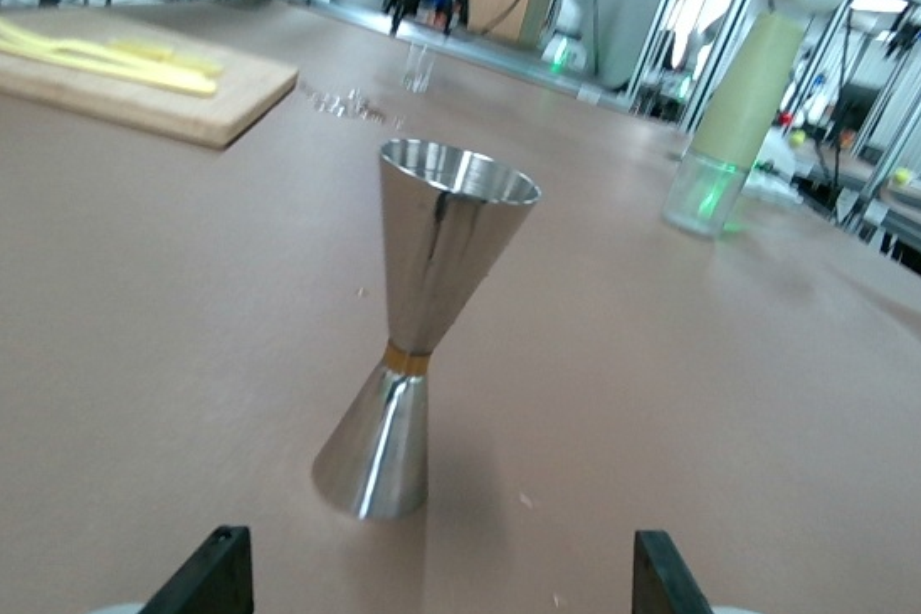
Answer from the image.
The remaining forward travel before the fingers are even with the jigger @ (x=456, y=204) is 7 millimeters.
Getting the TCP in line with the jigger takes 3 millimeters to the right and 85 millimeters up.
